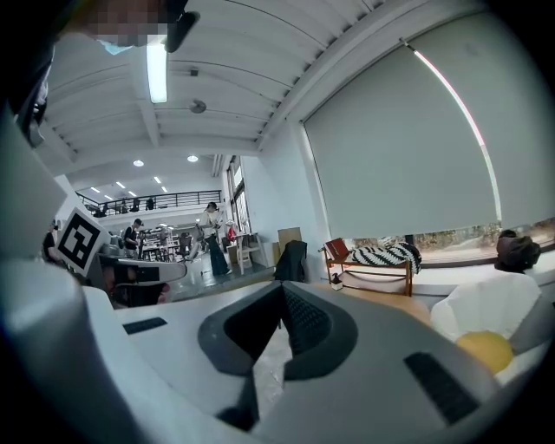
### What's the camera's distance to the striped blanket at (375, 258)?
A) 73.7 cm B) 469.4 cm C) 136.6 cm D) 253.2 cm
A

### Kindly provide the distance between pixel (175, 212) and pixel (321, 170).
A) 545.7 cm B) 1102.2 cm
A

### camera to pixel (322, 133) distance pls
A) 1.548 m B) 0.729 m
A

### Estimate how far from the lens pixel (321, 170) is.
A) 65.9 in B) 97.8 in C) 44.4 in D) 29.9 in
A

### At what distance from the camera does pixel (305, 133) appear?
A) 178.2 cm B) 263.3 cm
A

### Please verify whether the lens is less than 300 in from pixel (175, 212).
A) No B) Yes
B

